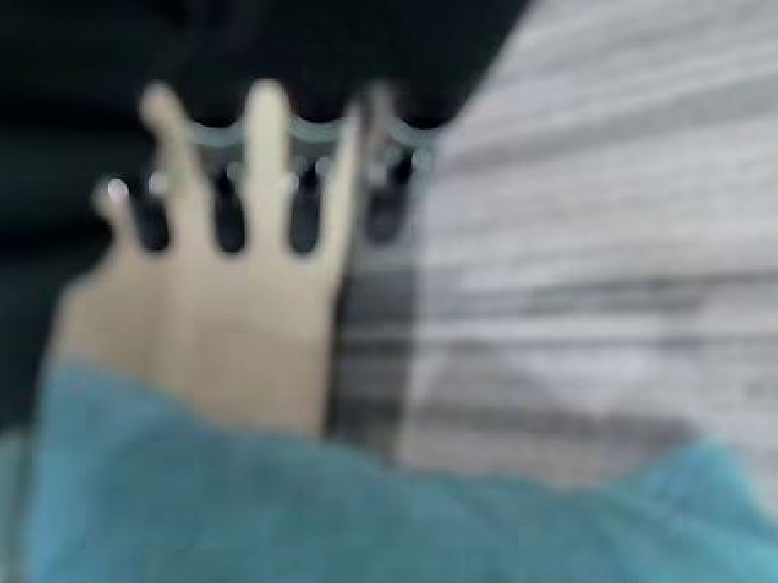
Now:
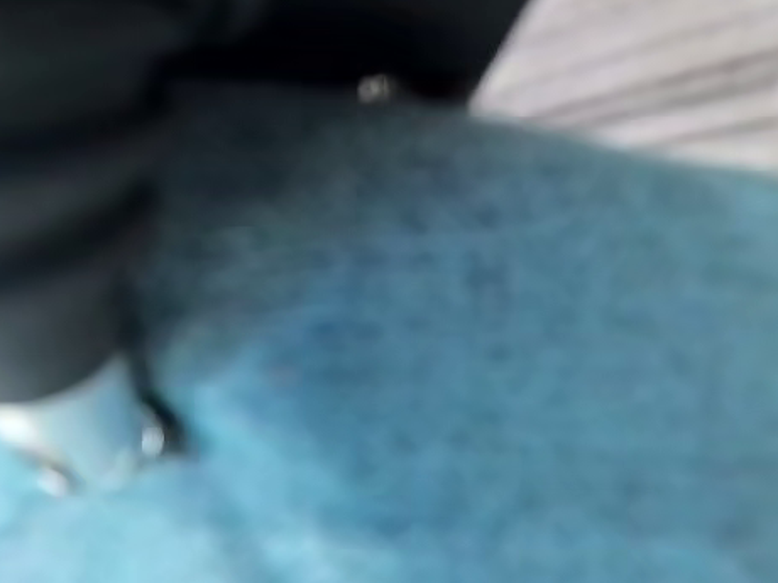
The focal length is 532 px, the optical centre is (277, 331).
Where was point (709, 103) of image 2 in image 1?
[624, 313]
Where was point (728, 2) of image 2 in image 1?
[640, 225]
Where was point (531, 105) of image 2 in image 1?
[469, 284]
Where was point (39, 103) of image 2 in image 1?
on the gripper
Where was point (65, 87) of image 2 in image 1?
on the gripper
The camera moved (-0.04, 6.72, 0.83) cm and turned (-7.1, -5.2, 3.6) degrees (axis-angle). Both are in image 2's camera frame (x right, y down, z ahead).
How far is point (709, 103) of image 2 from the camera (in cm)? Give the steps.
Same point in image 1: (624, 313)
Lens distortion: small
Without the rotation = (624, 313) rotated by (7.1, 5.2, -3.6) degrees = (699, 218)
Parallax in y = 218 - 103 = 115 px
Pixels from centre = 218 - 331 = -113 px
Depth = (focal length × move down - pixels from centre × move ahead) / parallax = (532 × 6.72 - (-113) × 0.83) / 115 = (3575.04 - (-93.79)) / 115 = 3668.83 / 115 = 31.9 cm
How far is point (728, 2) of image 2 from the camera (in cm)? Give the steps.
Same point in image 1: (640, 225)
Lens distortion: small
Without the rotation = (640, 225) rotated by (7.1, 5.2, -3.6) degrees = (721, 117)
Parallax in y = 117 - 2 = 115 px
Pixels from centre = 117 - 331 = -214 px
Depth = (focal length × move down - pixels from centre × move ahead) / parallax = (532 × 6.72 - (-214) × 0.83) / 115 = (3575.04 - (-177.62)) / 115 = 3752.66 / 115 = 32.6 cm
